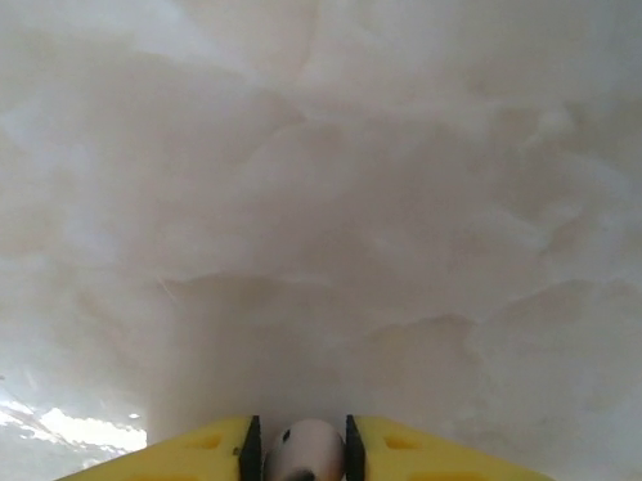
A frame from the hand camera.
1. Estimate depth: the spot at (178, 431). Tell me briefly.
Roughly 0.093 meters.
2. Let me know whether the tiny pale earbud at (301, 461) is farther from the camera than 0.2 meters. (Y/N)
N
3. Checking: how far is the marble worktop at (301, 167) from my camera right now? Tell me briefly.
The depth is 0.090 meters.
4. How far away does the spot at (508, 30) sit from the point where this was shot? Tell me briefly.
About 0.091 meters from the camera.
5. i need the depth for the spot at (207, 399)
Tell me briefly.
It's 0.093 meters away.
